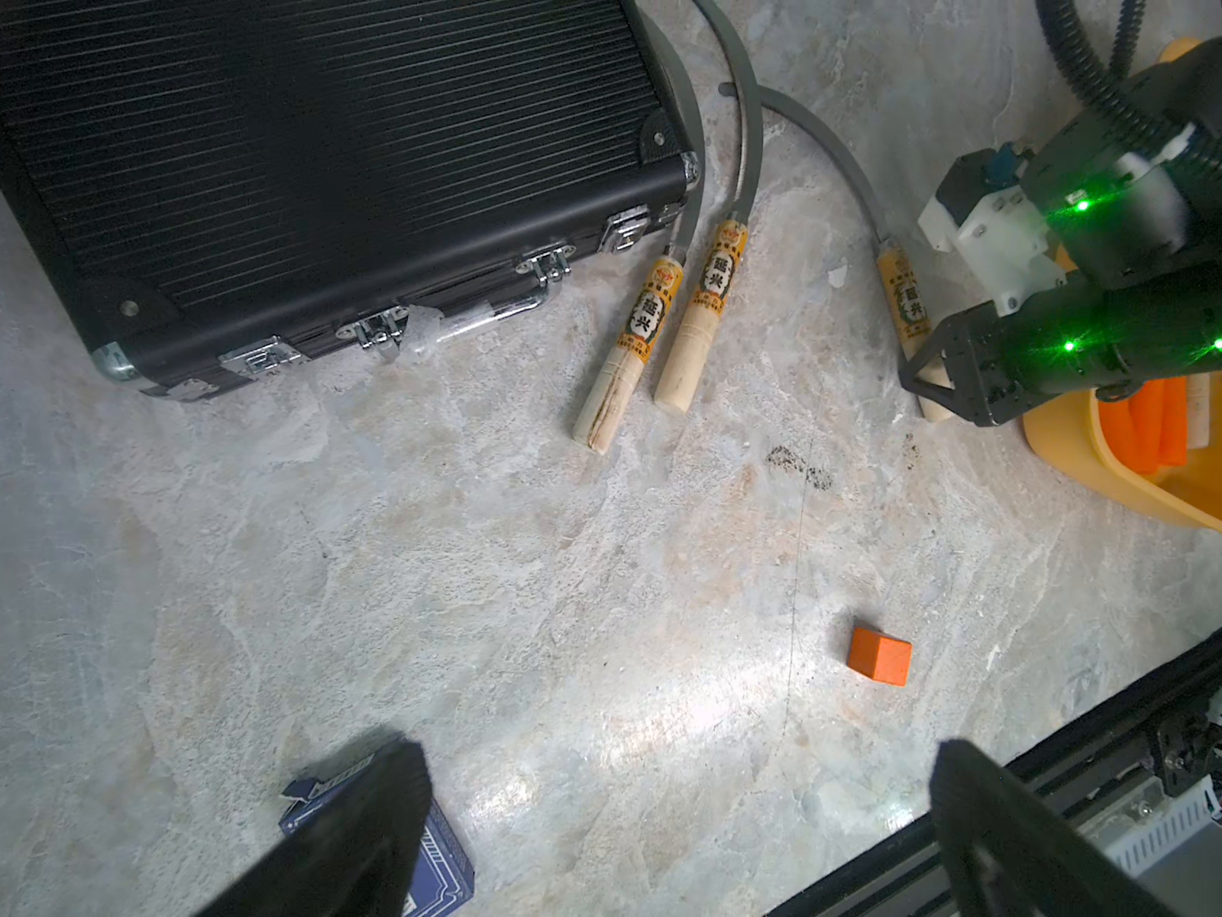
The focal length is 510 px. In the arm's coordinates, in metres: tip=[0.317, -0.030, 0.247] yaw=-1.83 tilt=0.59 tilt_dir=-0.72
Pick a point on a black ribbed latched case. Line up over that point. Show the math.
Black ribbed latched case: pixel (277, 170)
Going straight down, the gripper lands at: (570, 572)
Error right in the image ≈ -0.136 m
Error up in the image ≈ 0.185 m
Image right, in the arm's axes = (cos(yaw), sin(yaw)) = (cos(-1.83), sin(-1.83)) = (-0.256, -0.967)
Image up, in the arm's axes = (-sin(yaw), cos(yaw)) = (0.967, -0.256)
Move = error right × image right + error up × image up = -0.136 × (-0.256, -0.967) + 0.185 × (0.967, -0.256) = (0.214, 0.084) m
Target = tip + move = (0.317, -0.030) + (0.214, 0.084) = (0.531, 0.054) m
Length of the move = √(0.214² + 0.084²) = 0.230 m
Lined up before the move (within 0.02 m)? 0.230 ≥ 0.02, so no
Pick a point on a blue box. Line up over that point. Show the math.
Blue box: pixel (440, 889)
Going straight down, the gripper lands at: (570, 572)
Error right in the image ≈ -0.072 m
Error up in the image ≈ -0.156 m
Image right, in the arm's axes = (cos(yaw), sin(yaw)) = (cos(-1.83), sin(-1.83)) = (-0.256, -0.967)
Image up, in the arm's axes = (-sin(yaw), cos(yaw)) = (0.967, -0.256)
Move = error right × image right + error up × image up = -0.072 × (-0.256, -0.967) + (-0.156) × (0.967, -0.256) = (-0.132, 0.110) m
Target = tip + move = (0.317, -0.030) + (-0.132, 0.110) = (0.185, 0.080) m
Length of the move = √((-0.132)² + 0.110²) = 0.172 m
Lined up before the move (within 0.02 m)? 0.172 ≥ 0.02, so no
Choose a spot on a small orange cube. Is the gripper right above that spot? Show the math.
Small orange cube: pixel (878, 654)
Going straight down, the gripper lands at: (570, 572)
Error right in the image ≈ 0.213 m
Error up in the image ≈ -0.061 m
Image right, in the arm's axes = (cos(yaw), sin(yaw)) = (cos(-1.83), sin(-1.83)) = (-0.256, -0.967)
Image up, in the arm's axes = (-sin(yaw), cos(yaw)) = (0.967, -0.256)
Move = error right × image right + error up × image up = 0.213 × (-0.256, -0.967) + (-0.061) × (0.967, -0.256) = (-0.114, -0.190) m
Target = tip + move = (0.317, -0.030) + (-0.114, -0.190) = (0.203, -0.220) m
Length of the move = √((-0.114)² + (-0.190)²) = 0.222 m
Lined up (within 0.02 m)? 0.222 ≥ 0.02, so no
